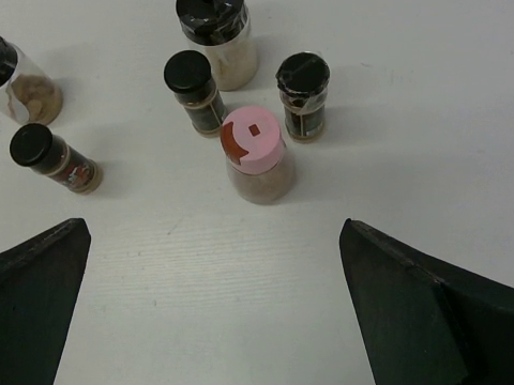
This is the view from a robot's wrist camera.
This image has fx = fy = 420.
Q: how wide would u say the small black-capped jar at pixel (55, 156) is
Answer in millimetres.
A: approximately 36 mm
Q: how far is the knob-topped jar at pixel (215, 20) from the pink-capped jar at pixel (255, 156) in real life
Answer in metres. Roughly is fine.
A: approximately 0.13 m
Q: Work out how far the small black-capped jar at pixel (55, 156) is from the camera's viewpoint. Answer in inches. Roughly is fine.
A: approximately 15 in
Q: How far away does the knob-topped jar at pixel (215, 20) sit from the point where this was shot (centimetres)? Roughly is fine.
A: approximately 36 cm
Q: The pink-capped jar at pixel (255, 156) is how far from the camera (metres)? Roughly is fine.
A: approximately 0.32 m
